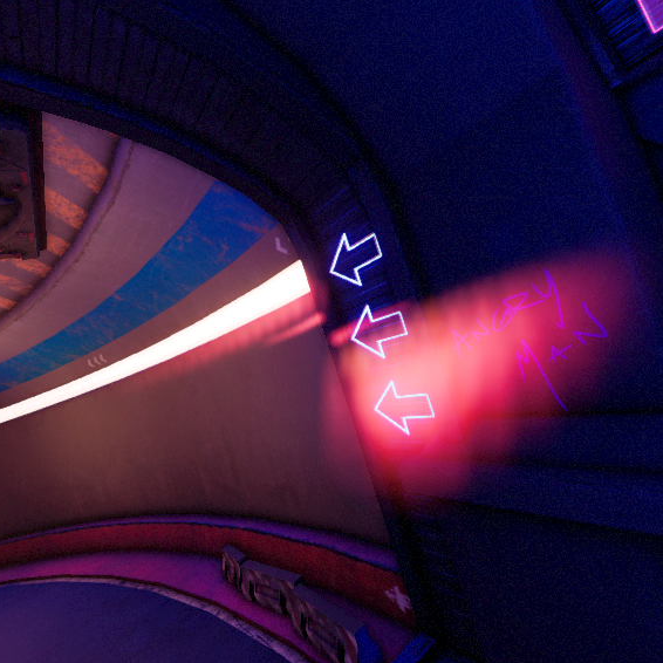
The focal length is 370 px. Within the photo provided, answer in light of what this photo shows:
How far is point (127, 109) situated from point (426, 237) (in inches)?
203

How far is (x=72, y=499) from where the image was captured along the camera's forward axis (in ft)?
64.7

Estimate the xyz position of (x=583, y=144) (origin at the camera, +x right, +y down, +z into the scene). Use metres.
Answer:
(2.69, -2.00, 4.01)

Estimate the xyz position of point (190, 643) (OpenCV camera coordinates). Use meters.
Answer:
(-3.74, 8.25, 9.98)

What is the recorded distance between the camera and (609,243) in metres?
4.04

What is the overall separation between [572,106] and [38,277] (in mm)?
15280

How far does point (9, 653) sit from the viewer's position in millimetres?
12226

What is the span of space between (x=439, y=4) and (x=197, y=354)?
39.3ft

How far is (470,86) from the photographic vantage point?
179 inches

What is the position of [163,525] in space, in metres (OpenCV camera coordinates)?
(-7.09, 8.15, 15.82)

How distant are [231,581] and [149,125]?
12.6 meters

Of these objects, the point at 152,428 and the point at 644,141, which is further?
the point at 152,428

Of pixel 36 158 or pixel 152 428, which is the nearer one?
pixel 36 158

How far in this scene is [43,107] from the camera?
544cm

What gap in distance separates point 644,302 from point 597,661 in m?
4.47

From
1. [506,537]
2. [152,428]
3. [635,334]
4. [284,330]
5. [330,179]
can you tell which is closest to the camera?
[635,334]

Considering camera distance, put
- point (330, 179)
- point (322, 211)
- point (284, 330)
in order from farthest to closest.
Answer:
1. point (284, 330)
2. point (322, 211)
3. point (330, 179)

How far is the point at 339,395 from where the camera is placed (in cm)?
905

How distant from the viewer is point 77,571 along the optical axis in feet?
55.3

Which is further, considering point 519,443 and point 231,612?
point 231,612

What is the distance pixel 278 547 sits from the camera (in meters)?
11.5

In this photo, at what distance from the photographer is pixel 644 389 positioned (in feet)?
13.5

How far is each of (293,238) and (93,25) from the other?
421 centimetres
